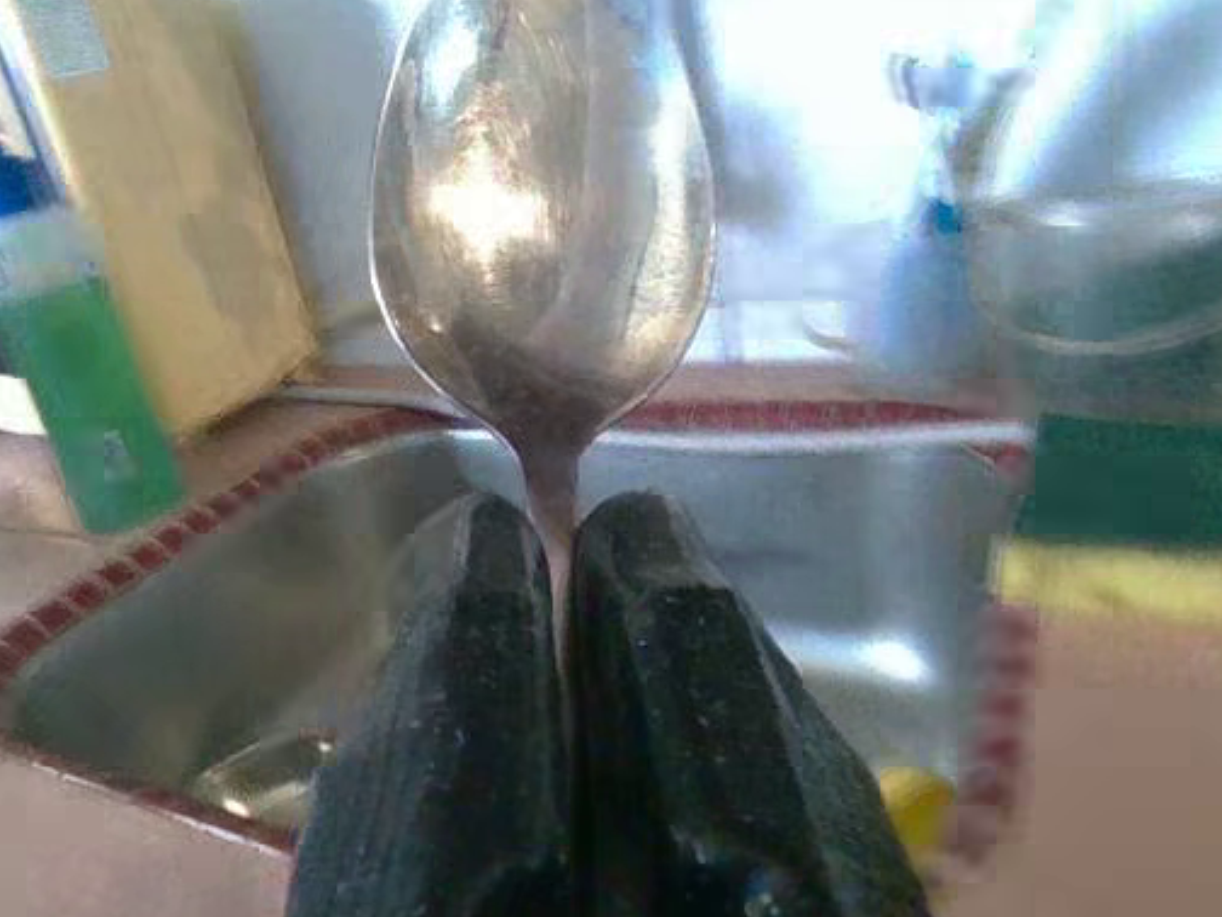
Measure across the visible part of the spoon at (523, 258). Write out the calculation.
Real size ≈ 4.1 cm
Edges: (374, 258), (711, 258)
Size in the image = 711 − 374 = 337 px
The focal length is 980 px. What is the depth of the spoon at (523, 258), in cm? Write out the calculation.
Distance from the camera = focal length × real size ÷ size in the image = 980 × 4.1 ÷ 337 = 11.9 cm
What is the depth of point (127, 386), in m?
0.522
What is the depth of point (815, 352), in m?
0.547
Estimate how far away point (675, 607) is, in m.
0.072
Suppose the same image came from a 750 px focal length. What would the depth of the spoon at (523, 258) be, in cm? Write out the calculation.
Distance from the camera = focal length × real size ÷ size in the image = 750 × 4.1 ÷ 337 = 9.1 cm
